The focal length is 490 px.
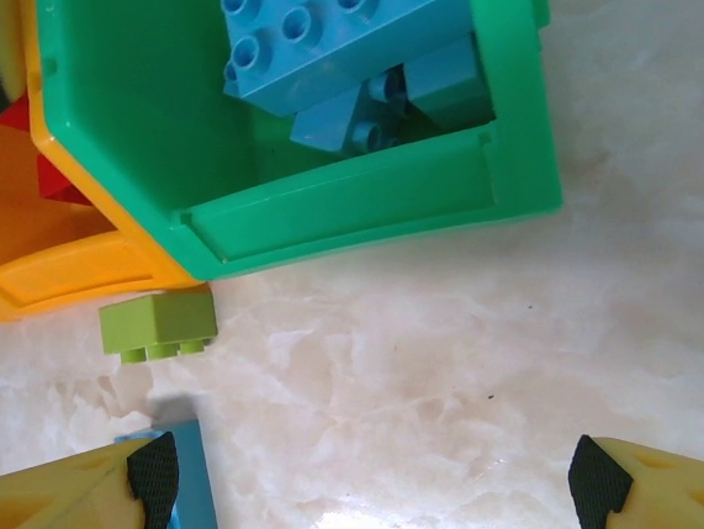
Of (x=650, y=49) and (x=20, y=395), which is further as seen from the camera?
(x=20, y=395)

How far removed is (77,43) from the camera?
132mm

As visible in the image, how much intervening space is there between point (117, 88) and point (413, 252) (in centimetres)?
10.3

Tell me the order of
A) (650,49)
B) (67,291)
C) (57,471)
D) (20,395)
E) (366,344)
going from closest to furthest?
(57,471), (650,49), (366,344), (67,291), (20,395)

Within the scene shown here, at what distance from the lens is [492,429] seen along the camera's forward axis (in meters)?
0.15

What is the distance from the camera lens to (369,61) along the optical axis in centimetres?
12.9

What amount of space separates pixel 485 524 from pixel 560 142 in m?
0.12

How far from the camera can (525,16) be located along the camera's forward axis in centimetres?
8.9

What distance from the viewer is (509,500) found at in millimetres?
149

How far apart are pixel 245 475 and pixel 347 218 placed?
0.12 meters

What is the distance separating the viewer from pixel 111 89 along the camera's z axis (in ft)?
0.46

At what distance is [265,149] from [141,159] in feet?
0.19

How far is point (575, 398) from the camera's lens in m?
0.14

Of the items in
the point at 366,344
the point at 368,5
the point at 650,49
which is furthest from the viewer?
the point at 366,344

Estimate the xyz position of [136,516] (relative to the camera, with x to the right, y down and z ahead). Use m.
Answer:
(-0.036, 0.042, 0.080)

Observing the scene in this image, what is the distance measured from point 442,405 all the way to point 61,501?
118 millimetres

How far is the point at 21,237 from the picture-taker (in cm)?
22.8

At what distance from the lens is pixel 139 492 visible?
0.267 ft

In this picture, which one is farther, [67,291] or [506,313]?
[67,291]

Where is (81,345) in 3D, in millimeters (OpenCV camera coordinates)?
(-139, 42, 252)

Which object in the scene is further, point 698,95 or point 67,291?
point 67,291

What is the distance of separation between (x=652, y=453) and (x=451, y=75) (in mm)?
97

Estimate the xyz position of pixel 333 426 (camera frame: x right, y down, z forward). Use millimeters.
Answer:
(-7, 60, 180)
